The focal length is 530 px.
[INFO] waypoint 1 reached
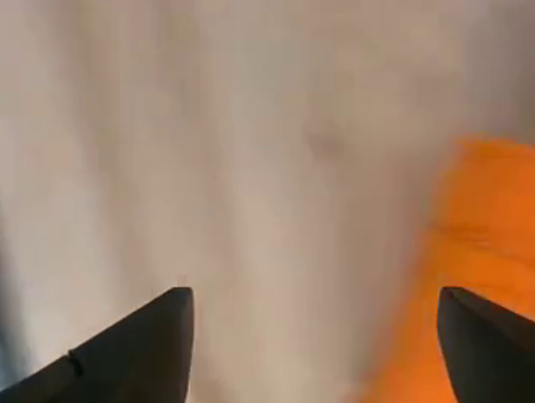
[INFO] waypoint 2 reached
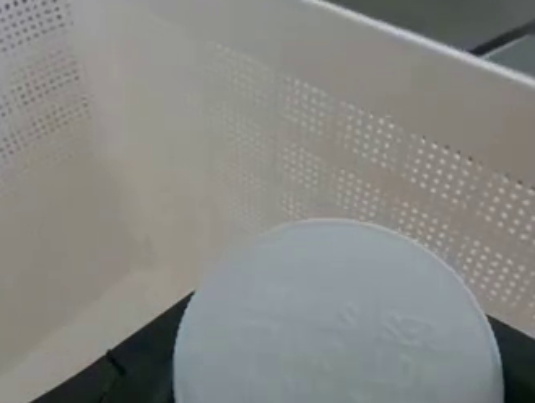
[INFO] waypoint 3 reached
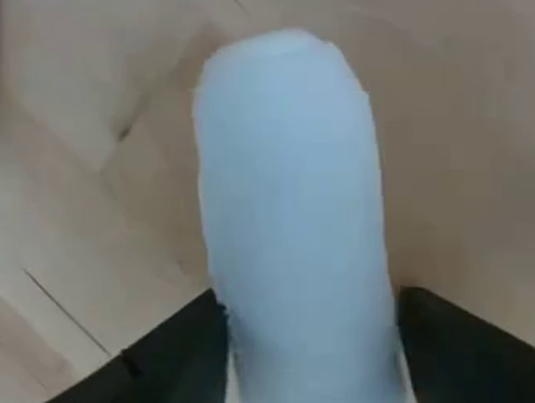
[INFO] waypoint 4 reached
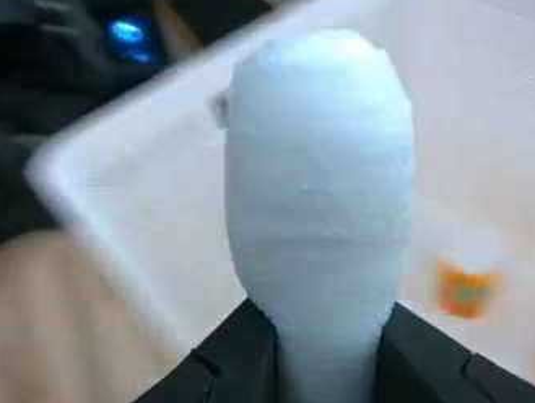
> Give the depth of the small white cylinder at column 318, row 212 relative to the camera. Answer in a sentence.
The small white cylinder at column 318, row 212 appears at a camera distance of 8.0 cm.
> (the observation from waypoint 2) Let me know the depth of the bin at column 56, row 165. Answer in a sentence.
Measured from the camera, the bin at column 56, row 165 is 28.0 cm away.
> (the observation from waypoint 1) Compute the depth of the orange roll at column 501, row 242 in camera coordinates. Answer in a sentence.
The distance from the camera to the orange roll at column 501, row 242 is 16.7 cm.
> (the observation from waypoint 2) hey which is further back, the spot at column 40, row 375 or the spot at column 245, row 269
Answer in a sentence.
Of the spot at column 40, row 375 and the spot at column 245, row 269, the more distant from the viewpoint is the spot at column 40, row 375.
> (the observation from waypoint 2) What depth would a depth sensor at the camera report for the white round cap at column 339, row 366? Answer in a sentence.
The white round cap at column 339, row 366 has a depth from the camera of 6.9 cm.
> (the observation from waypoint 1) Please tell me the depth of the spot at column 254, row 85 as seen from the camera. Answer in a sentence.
The spot at column 254, row 85 is at a depth of 24.3 cm.
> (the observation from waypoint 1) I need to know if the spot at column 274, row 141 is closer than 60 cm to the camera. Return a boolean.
True
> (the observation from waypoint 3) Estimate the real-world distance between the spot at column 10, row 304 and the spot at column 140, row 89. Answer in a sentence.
The spot at column 10, row 304 and the spot at column 140, row 89 are 7.0 cm apart.
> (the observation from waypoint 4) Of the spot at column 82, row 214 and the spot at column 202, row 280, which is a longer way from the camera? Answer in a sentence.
Looking at the spot at column 82, row 214 and the spot at column 202, row 280, the one further back is the spot at column 202, row 280.
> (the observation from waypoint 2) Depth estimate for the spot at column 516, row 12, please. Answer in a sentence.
The estimated depth of the spot at column 516, row 12 from the camera is 190.5 cm.
